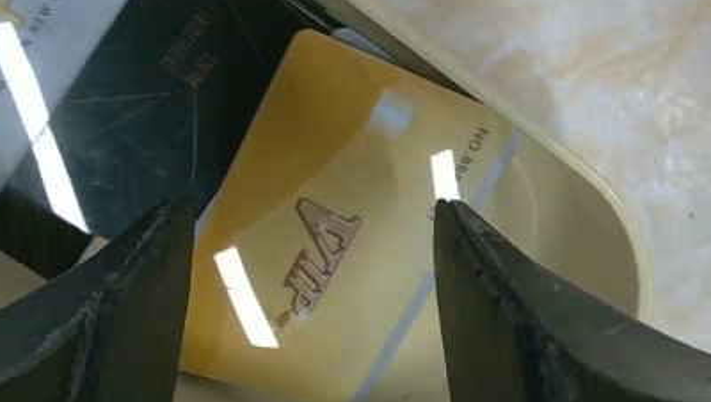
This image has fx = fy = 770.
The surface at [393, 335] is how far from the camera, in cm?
19.2 cm

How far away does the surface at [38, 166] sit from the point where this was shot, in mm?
169 mm

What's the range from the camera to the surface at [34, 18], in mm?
157 mm

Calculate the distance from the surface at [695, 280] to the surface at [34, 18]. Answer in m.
0.172 m

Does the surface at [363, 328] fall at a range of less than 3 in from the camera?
no

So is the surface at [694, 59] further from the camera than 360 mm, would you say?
no

